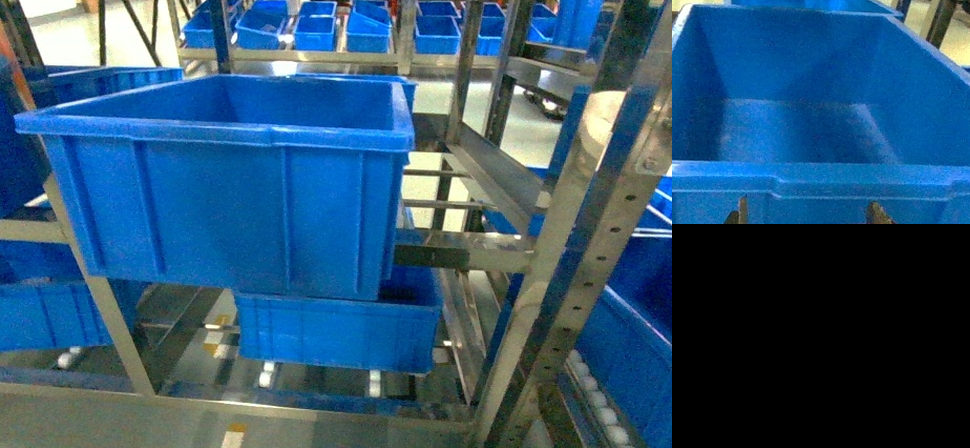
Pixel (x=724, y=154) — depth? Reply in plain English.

Depth: 23.4 in.

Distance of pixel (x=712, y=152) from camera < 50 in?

Yep

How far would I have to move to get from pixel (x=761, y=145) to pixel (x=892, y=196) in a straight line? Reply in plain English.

Looks like 14.7 in.

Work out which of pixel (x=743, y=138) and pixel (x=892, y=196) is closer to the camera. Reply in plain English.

I'd say pixel (x=892, y=196).

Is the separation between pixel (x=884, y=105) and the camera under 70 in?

Yep

